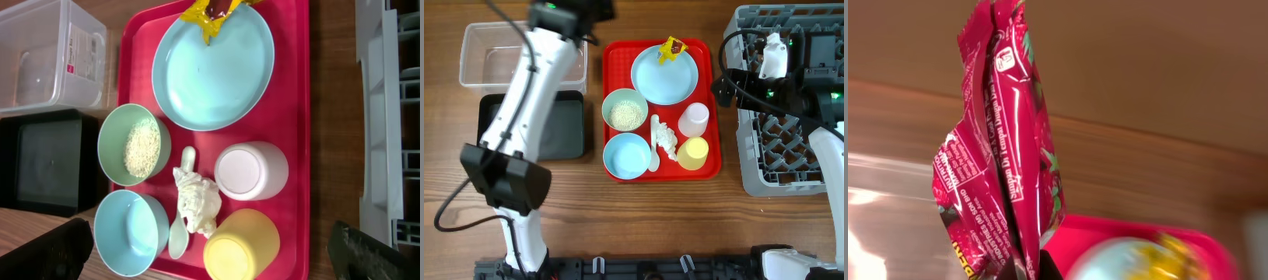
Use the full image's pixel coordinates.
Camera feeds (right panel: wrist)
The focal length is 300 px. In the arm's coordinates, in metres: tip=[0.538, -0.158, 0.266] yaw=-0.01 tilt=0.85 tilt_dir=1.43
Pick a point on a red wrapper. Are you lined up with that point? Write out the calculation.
Red wrapper: at (1001, 169)
Going straight down, the gripper lands at: (996, 275)
Offset right in the image ≈ -0.011 m
Offset up in the image ≈ 0.025 m
Image right, in the arm's axes = (cos(yaw), sin(yaw)) = (cos(-0.01), sin(-0.01)) = (1.000, -0.010)
Image up, in the arm's axes = (-sin(yaw), cos(yaw)) = (0.010, 1.000)
Move = offset right × image right + offset up × image up = -0.011 × (1.000, -0.010) + 0.025 × (0.010, 1.000) = (-0.011, 0.025) m
Target = tip + move = (0.538, -0.158) + (-0.011, 0.025) = (0.527, -0.133) m
Distance to move = √((-0.011)² + 0.025²) = 0.027 m
Lined up (within 0.02 m)? 0.027 ≥ 0.02, so no
